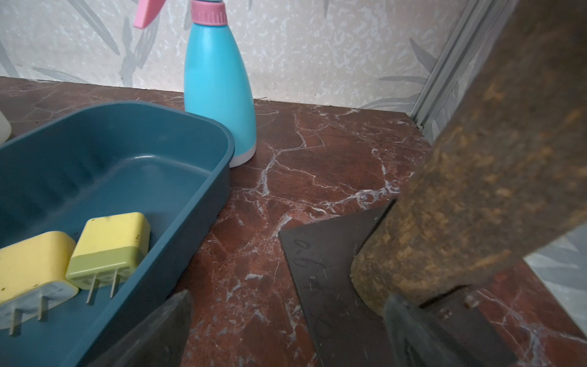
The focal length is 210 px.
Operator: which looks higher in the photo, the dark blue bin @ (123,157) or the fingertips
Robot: the dark blue bin @ (123,157)
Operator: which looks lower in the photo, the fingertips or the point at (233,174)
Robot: the fingertips
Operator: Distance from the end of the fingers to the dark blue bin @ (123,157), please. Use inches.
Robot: 10.0 inches
